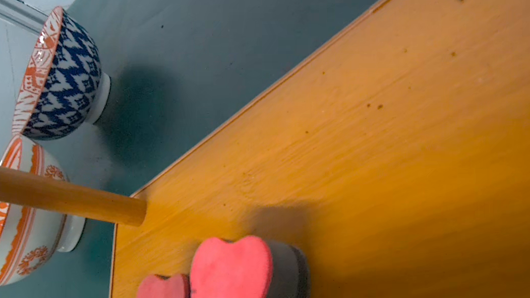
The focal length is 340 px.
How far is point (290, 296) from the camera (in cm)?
10.4
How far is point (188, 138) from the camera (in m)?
0.206
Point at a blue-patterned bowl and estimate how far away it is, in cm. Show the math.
Position in the image: (64, 91)
Edges: (48, 139), (84, 30)
Size in the image = √((84 − 48)² + (139 − 30)²) = 115 px
Actual size ≈ 9.3 cm
Distance from the camera = focal length × actual size ÷ size in the image = 340 × 9.3 ÷ 115 = 27.5 cm
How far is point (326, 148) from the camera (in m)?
0.127
